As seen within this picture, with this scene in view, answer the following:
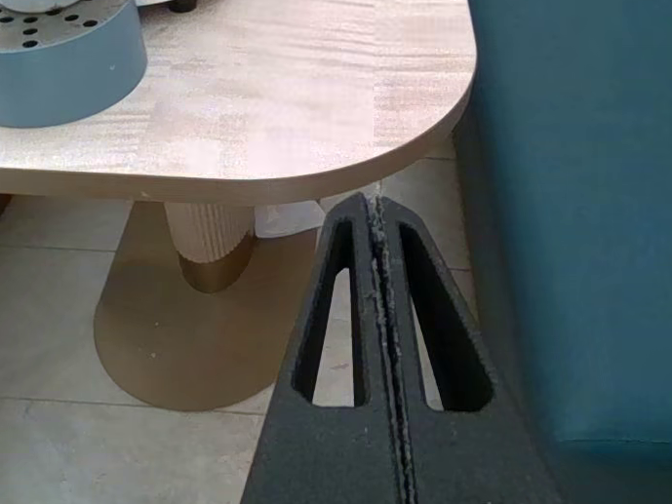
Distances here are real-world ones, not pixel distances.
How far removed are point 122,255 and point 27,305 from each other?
20.1cm

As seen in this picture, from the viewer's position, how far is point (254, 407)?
105.5cm

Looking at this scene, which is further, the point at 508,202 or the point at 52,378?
the point at 52,378

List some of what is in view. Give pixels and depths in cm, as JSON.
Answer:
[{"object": "tray", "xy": [31, 68], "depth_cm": 32.8}]

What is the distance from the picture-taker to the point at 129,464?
979 mm

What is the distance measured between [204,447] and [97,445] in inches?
6.78

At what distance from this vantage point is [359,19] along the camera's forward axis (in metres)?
0.440

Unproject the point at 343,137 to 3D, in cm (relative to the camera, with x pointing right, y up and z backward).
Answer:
(0.4, 6.5, -35.6)

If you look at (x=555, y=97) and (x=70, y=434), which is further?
(x=70, y=434)

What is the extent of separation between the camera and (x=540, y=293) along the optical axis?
2.255 ft

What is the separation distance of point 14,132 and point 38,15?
6.9cm

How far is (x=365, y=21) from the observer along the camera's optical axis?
0.438m

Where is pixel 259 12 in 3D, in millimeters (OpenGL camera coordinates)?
(-54, 171, -443)

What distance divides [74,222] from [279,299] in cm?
47.0

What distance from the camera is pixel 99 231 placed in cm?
127.3

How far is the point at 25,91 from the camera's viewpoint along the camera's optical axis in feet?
1.104

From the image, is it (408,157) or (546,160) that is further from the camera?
(546,160)

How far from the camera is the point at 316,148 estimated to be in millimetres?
349
